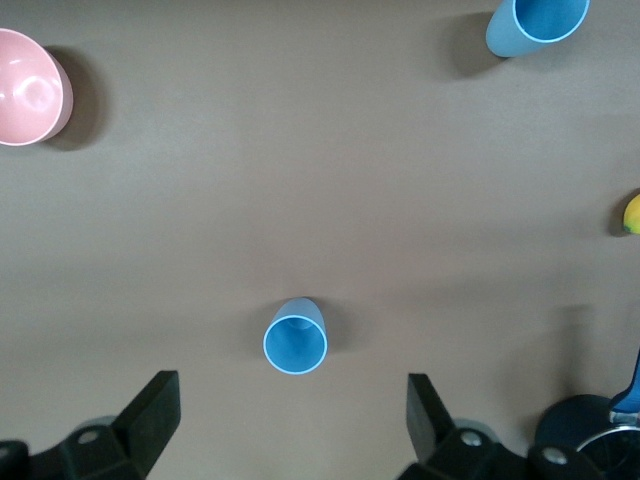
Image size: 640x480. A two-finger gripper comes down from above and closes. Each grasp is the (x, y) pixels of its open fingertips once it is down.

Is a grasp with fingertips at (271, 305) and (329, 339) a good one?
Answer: No

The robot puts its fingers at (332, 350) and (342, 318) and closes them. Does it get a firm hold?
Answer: No

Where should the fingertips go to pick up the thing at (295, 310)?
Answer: [[302, 327], [310, 295]]

